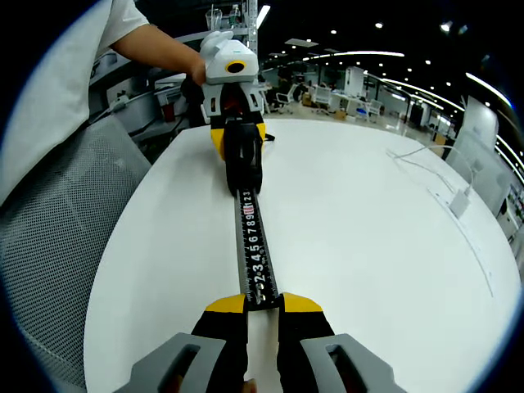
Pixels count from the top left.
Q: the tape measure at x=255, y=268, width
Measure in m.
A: About 0.026 meters
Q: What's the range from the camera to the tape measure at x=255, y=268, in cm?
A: About 13.3 centimeters
